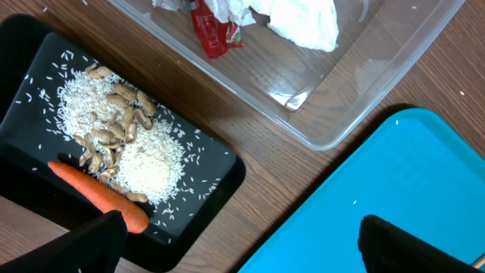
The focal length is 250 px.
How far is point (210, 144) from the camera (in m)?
0.298
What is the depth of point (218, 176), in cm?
31.1
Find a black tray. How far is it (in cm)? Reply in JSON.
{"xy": [32, 46], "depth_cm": 25.5}
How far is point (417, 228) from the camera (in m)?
0.346
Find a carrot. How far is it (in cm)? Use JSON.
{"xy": [104, 198], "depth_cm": 29.3}
